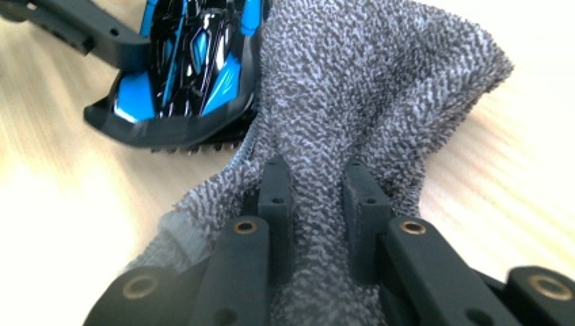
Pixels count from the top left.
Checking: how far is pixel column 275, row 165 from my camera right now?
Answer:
The camera is 79 millimeters from pixel column 275, row 165.
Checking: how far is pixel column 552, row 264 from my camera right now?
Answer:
The camera is 99 millimeters from pixel column 552, row 264.
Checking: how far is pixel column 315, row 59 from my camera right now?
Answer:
The camera is 86 millimeters from pixel column 315, row 59.
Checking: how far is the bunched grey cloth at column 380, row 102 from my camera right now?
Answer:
The camera is 86 millimeters from the bunched grey cloth at column 380, row 102.
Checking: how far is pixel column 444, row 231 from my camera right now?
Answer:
The camera is 108 millimeters from pixel column 444, row 231.
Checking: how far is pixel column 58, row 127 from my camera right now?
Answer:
The camera is 157 millimeters from pixel column 58, row 127.
